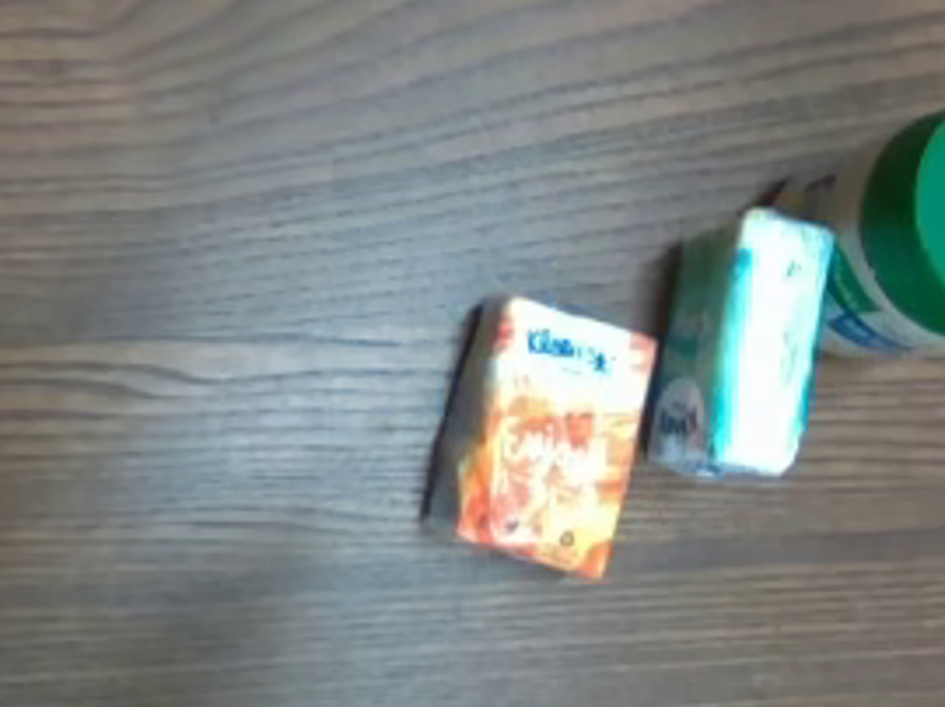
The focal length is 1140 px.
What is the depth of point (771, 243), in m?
0.325
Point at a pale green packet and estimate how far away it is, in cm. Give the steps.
Pixel: (733, 379)
Edges: (718, 475), (762, 213)
Apparent size = sqrt((762 - 718)**2 + (475 - 213)**2) = 266 px
Real size ~ 7.6 cm
Depth = focal length * real size / apparent size = 1140 * 7.6 / 266 = 32.6 cm
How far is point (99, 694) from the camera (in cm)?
33.9
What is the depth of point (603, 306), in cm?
37.1
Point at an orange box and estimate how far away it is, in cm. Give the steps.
Pixel: (554, 379)
Edges: (508, 551), (577, 319)
Apparent size = sqrt((577 - 508)**2 + (551 - 319)**2) = 242 px
Real size ~ 7.2 cm
Depth = focal length * real size / apparent size = 1140 * 7.2 / 242 = 33.9 cm
